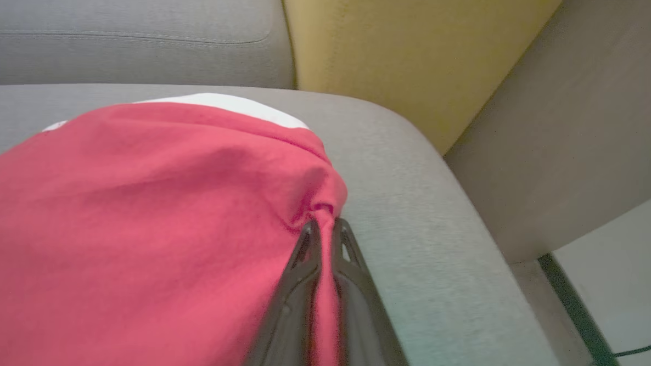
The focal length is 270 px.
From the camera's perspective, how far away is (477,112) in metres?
0.451

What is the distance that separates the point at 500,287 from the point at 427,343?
0.261 feet

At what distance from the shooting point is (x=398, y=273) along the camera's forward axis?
168mm

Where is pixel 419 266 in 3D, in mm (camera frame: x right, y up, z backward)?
(62, -56, -176)

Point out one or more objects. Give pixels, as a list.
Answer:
- garment (135,217)

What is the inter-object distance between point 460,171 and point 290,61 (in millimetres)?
368

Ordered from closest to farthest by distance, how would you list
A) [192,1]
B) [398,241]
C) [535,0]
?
[398,241]
[535,0]
[192,1]

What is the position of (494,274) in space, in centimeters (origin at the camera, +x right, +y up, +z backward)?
(12.3, -6.7, -19.1)

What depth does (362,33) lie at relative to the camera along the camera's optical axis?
0.328 meters

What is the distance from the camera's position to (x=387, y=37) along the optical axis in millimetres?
329

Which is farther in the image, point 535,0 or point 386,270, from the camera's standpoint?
point 535,0

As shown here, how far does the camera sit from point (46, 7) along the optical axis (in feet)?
1.098

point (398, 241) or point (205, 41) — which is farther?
point (205, 41)

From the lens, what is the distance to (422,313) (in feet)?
0.509

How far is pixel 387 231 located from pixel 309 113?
0.147m

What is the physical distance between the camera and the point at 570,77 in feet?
1.148

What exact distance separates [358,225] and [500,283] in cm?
11.1

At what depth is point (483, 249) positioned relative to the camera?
0.673 feet
